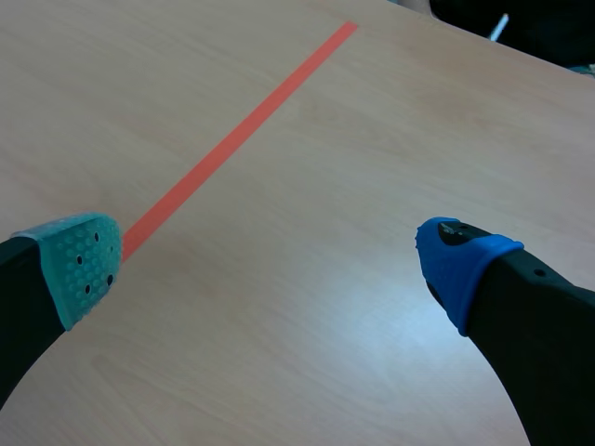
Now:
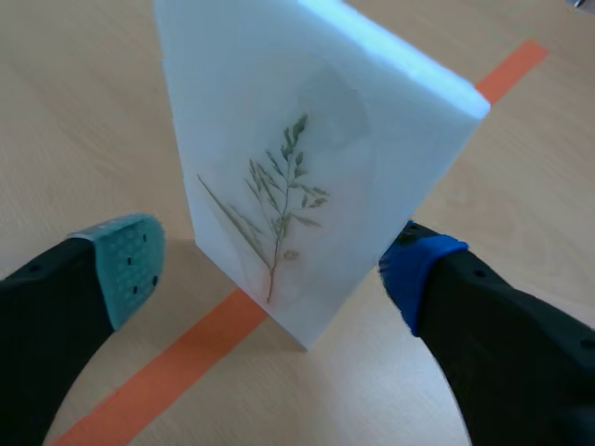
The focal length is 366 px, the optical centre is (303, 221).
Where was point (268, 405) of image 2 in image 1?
[230, 194]
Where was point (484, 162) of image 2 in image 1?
[327, 82]
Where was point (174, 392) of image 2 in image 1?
[186, 197]
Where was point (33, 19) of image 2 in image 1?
[55, 51]
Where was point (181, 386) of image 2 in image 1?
[189, 194]
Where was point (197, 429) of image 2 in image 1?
[200, 207]
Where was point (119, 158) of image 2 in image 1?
[130, 112]
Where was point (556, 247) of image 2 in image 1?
[366, 115]
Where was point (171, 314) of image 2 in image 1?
[177, 170]
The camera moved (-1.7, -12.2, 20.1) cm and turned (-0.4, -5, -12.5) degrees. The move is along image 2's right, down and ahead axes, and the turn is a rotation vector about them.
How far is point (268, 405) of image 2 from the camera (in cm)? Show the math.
Match in image 1: (230, 194)
Lens distortion: small
With the camera's turn undone = (230, 194) rotated by (0.4, 5, 12.5) degrees = (270, 180)
Disparity in y = 180 - 405 = -225 px
Pixels from centre = 180 - 221 = -41 px
Depth = (focal length · move down - pixels from centre · move ahead) / disparity = (366 · (-12.2) - (-41) · 20.1) / (-225) = (-4465.2 - (-824.1)) / (-225) = -3641.1 / (-225) = 16.2 cm
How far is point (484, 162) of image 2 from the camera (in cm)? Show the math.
Match in image 1: (327, 82)
Lens distortion: small
With the camera's turn undone = (327, 82) rotated by (0.4, 5, 12.5) degrees = (390, 89)
Disparity in x = 390 - 484 = -94 px
Pixels from centre = 390 - 303 = 87 px
Depth = (focal length · move right - pixels from centre · move ahead) / disparity = (366 · (-1.7) - 87 · 20.1) / (-94) = (-622.2 - 1748.7) / (-94) = -2370.9 / (-94) = 25.2 cm
